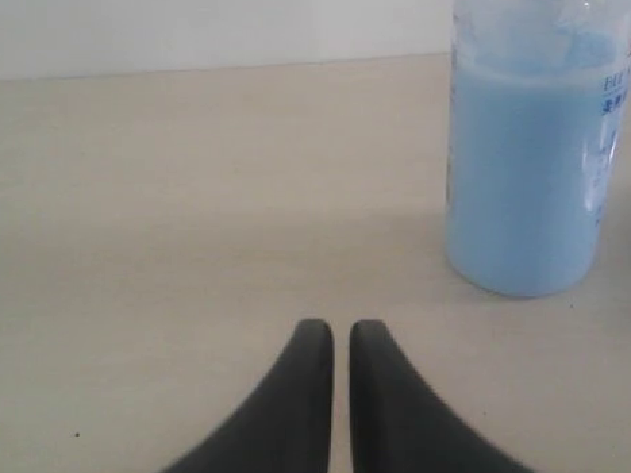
- How far is the bottle at (538, 123) from me, looking through this camera? Answer in inches. Roughly is fine. Answer in a sentence.
- The distance between the lens and the bottle at (538, 123) is 11 inches.
- If I'm looking through this camera, how far away is the point at (608, 225)? Answer in inches. Roughly is fine. Answer in a sentence.
- Seen from the camera, the point at (608, 225) lies at a depth of 16 inches.
